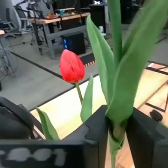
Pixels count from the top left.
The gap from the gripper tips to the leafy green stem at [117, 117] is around 0.019 metres.
